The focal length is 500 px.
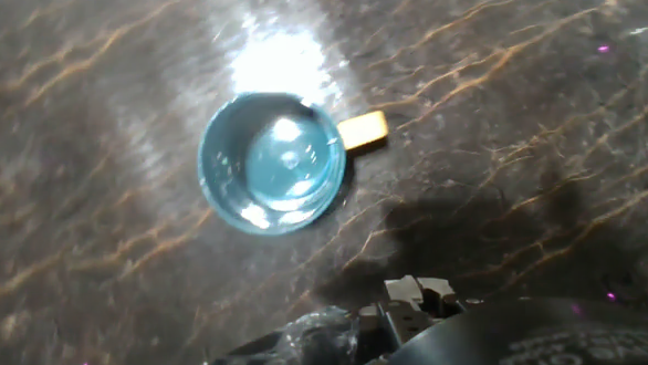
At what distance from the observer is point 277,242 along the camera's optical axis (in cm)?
37.8

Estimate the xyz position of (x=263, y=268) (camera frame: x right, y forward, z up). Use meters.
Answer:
(-0.046, 0.379, -0.065)

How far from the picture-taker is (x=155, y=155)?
0.377m

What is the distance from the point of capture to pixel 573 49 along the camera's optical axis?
0.368 meters

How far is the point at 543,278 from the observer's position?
0.376m

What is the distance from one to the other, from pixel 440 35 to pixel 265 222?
0.618ft

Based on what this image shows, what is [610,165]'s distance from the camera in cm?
37.1

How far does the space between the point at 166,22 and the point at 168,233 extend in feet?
0.513

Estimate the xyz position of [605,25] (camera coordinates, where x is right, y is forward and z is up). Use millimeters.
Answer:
(207, 367, 115)

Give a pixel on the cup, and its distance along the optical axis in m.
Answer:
(272, 164), 0.372 m

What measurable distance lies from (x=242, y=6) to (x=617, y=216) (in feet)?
1.045

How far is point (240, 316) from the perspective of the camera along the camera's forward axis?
38.2cm

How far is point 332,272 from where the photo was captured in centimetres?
37.9

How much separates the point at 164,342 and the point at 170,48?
0.221 meters

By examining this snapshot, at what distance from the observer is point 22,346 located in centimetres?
38.5
